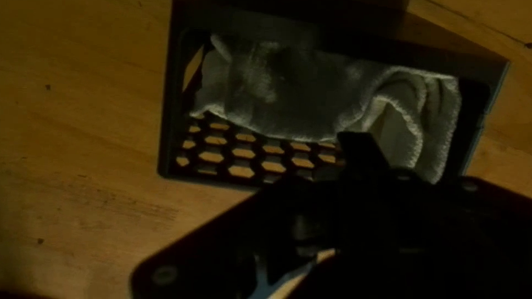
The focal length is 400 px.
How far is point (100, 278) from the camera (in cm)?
36.8
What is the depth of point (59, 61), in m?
0.293
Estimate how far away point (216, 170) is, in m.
0.194
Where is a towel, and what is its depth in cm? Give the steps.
Pixel: (297, 94)
Opposite edges: (201, 68), (452, 132)
Apparent size = √((452 - 201)² + (132 - 68)²) = 259 px
Actual size ≈ 12.6 cm
Distance from the camera = focal length × actual size / apparent size = 400 × 12.6 / 259 = 19.5 cm
